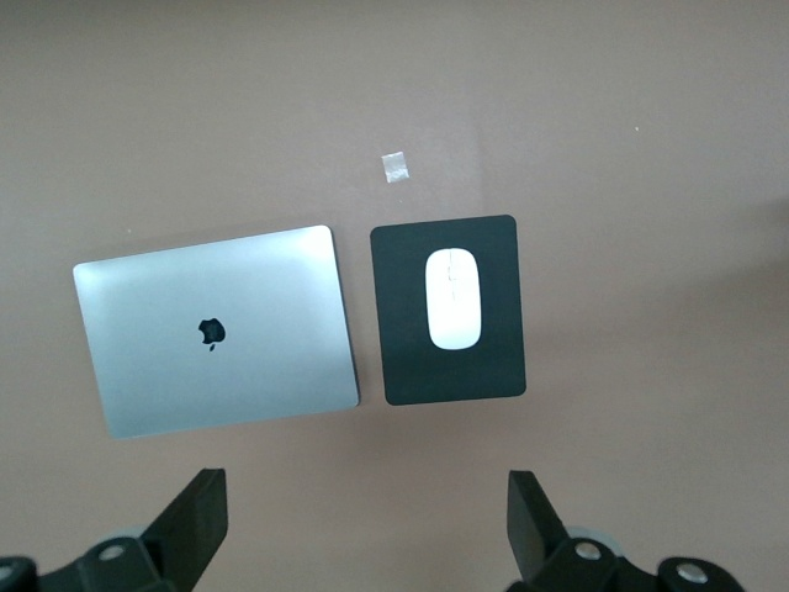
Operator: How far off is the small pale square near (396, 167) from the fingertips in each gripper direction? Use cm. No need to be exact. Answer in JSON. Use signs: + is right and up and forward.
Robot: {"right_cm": 1, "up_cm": 18, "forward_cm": 38}
